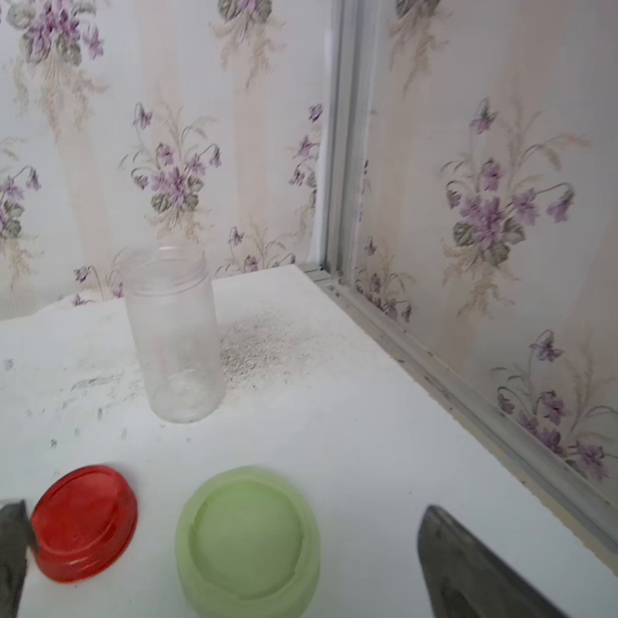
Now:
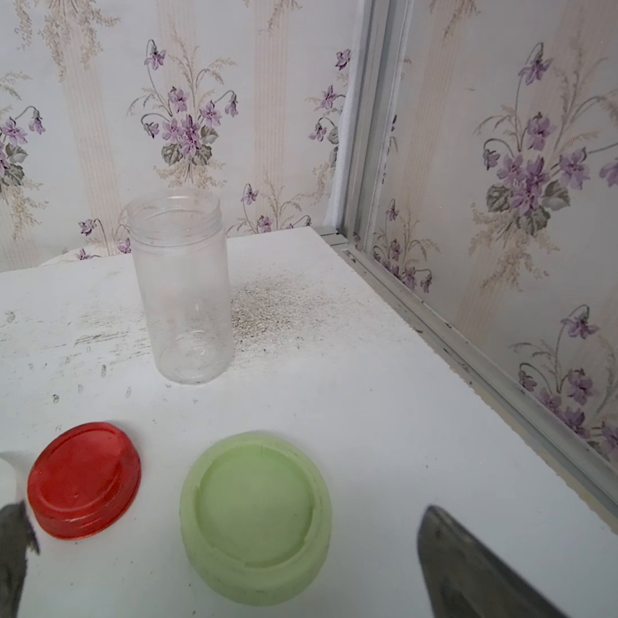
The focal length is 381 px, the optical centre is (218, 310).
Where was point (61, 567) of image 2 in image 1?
[61, 610]
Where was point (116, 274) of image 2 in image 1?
[110, 319]
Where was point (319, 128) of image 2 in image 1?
[298, 174]
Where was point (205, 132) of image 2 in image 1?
[191, 182]
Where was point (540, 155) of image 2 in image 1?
[495, 195]
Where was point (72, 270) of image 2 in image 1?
[68, 316]
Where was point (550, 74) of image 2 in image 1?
[497, 125]
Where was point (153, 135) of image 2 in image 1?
[142, 187]
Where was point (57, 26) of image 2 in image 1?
[52, 95]
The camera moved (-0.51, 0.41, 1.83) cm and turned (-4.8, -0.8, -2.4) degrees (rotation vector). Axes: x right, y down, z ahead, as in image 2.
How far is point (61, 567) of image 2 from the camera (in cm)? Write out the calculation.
Match in image 1: (61, 610)
Lens distortion: small, but non-square pixels can throw off triangulation
Estimated depth ≈ 19.4 cm
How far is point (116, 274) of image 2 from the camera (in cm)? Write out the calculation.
Match in image 1: (110, 319)
Lens distortion: small
With the camera's turn undone = (110, 319) rotated by (4.8, 0.8, 2.4) degrees = (116, 283)
Disparity in y = 283 − 274 = 9 px, too small to triangulate
Estimated depth ≈ 43.2 cm
